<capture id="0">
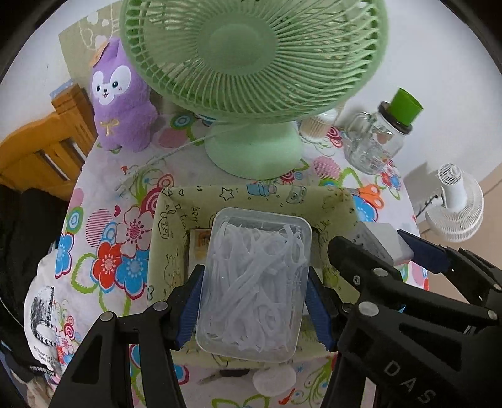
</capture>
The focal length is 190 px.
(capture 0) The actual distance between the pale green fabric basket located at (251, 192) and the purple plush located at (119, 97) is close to 26.1 centimetres.
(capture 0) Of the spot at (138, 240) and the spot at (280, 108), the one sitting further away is the spot at (138, 240).
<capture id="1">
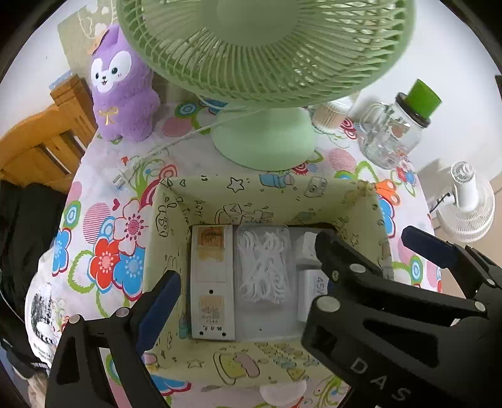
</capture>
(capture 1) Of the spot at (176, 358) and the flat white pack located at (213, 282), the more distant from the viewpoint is the flat white pack located at (213, 282).
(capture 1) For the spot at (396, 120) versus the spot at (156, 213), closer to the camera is the spot at (156, 213).
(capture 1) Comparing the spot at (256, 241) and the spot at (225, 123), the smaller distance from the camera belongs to the spot at (256, 241).
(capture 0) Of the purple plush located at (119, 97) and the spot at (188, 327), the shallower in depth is the spot at (188, 327).
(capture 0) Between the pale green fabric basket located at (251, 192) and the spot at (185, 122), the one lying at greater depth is the spot at (185, 122).
